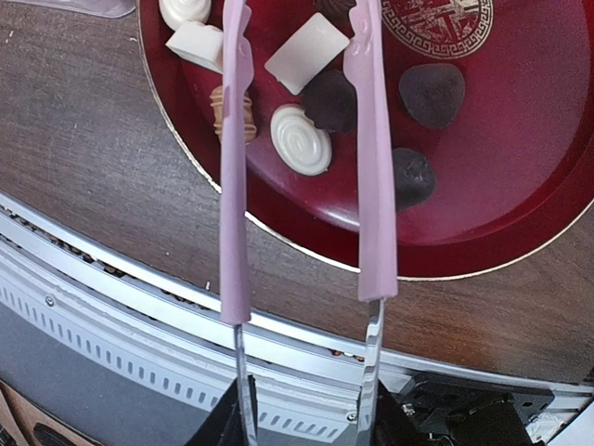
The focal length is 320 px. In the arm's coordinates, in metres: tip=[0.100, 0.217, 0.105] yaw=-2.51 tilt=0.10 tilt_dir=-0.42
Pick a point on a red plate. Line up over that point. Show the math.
Red plate: at (512, 163)
Going straight down, the gripper lands at: (313, 259)
Error right in the image ≈ 0.121 m
Error up in the image ≈ 0.060 m
Image right, in the arm's axes = (cos(yaw), sin(yaw)) = (cos(-2.51), sin(-2.51)) = (-0.807, -0.590)
Image up, in the arm's axes = (-sin(yaw), cos(yaw)) = (0.590, -0.807)
Move = error right × image right + error up × image up = 0.121 × (-0.807, -0.590) + 0.060 × (0.590, -0.807) = (-0.062, -0.120) m
New position = tip + move = (0.100, 0.217) + (-0.062, -0.120) = (0.038, 0.097) m
Distance to move = √((-0.062)² + (-0.120)²) = 0.135 m
Lined up before the move (within 0.02 m)? 0.135 ≥ 0.02, so no
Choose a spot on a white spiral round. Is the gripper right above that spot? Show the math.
White spiral round: at (303, 146)
Going straight down, the gripper lands at: (313, 259)
Error right in the image ≈ -0.003 m
Error up in the image ≈ 0.068 m
Image right, in the arm's axes = (cos(yaw), sin(yaw)) = (cos(-2.51), sin(-2.51)) = (-0.807, -0.590)
Image up, in the arm's axes = (-sin(yaw), cos(yaw)) = (0.590, -0.807)
Move = error right × image right + error up × image up = -0.003 × (-0.807, -0.590) + 0.068 × (0.590, -0.807) = (0.043, -0.053) m
New position = tip + move = (0.100, 0.217) + (0.043, -0.053) = (0.143, 0.164) m
Distance to move = √(0.043² + (-0.053)²) = 0.068 m
Lined up (within 0.02 m)? 0.068 ≥ 0.02, so no
